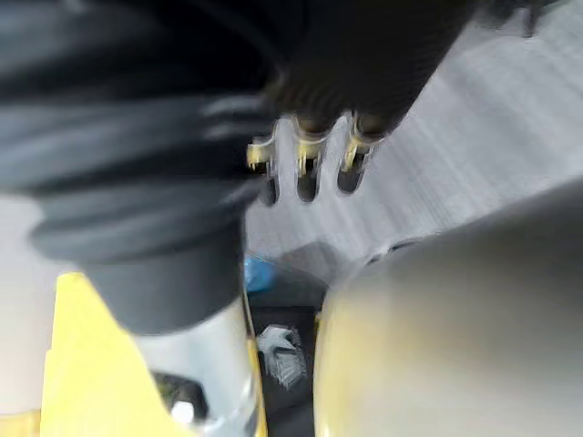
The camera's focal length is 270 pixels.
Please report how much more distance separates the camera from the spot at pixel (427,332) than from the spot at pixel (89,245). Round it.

Around 2 inches

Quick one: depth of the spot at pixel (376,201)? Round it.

Around 25 inches

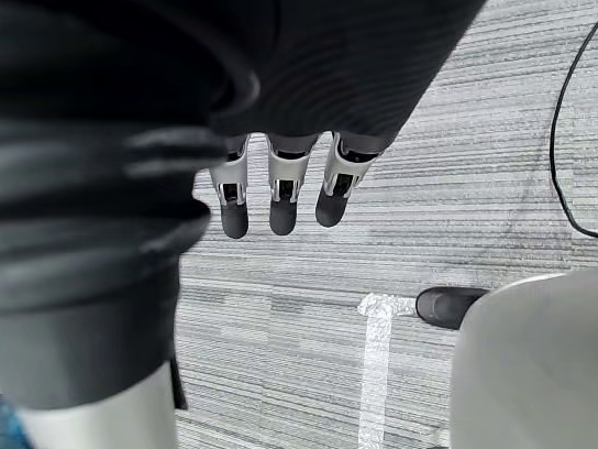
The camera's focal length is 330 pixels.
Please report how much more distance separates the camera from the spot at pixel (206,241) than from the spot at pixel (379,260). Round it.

Around 5 inches

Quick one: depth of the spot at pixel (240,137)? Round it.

Around 4 inches

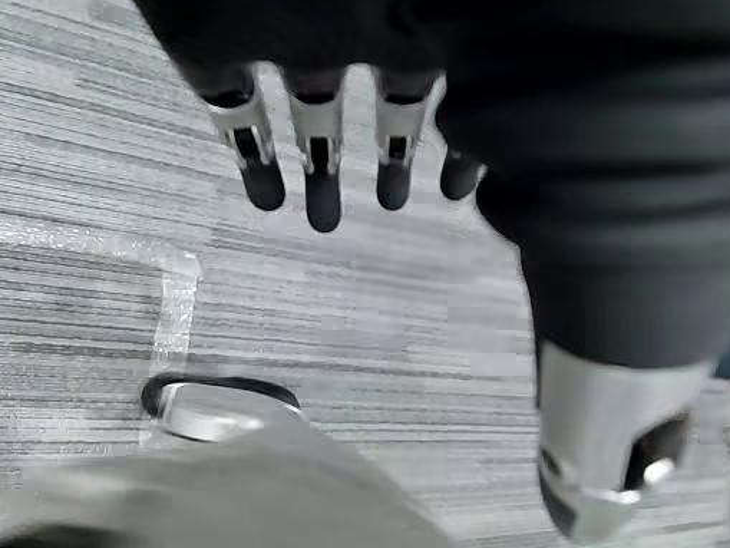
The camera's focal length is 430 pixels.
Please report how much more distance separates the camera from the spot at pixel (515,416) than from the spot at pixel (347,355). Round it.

Around 4 inches

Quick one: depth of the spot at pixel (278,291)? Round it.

Around 24 inches

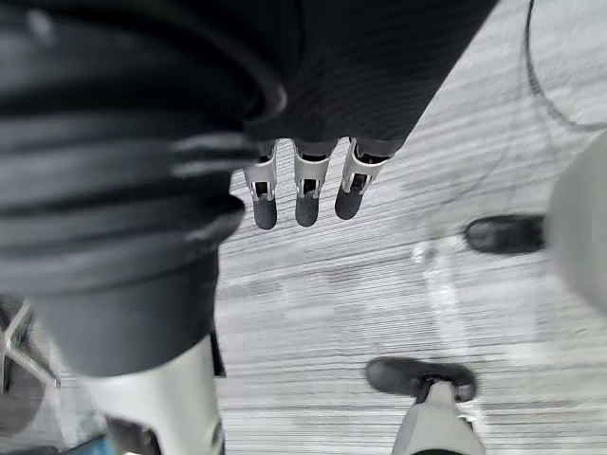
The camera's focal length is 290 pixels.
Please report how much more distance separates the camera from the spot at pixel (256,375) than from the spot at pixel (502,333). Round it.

Around 7 inches

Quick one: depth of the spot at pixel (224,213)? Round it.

Around 2 inches

